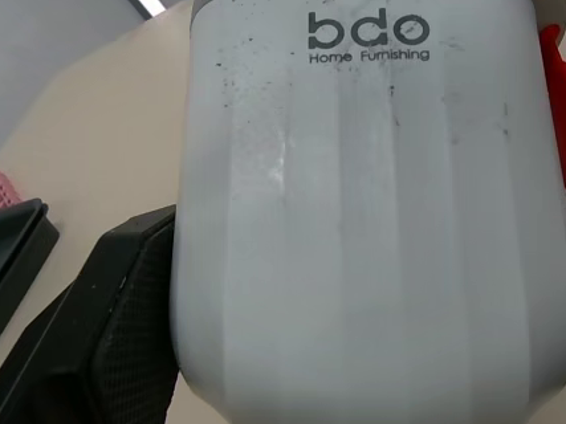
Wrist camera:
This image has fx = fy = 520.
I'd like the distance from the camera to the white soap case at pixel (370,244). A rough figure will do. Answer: 3 in
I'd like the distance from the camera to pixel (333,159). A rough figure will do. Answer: 3 in
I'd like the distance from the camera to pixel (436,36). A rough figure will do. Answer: 3 in
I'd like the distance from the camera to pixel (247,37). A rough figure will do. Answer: 3 in
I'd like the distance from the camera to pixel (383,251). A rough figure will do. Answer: 3 in
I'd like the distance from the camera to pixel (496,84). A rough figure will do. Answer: 3 in
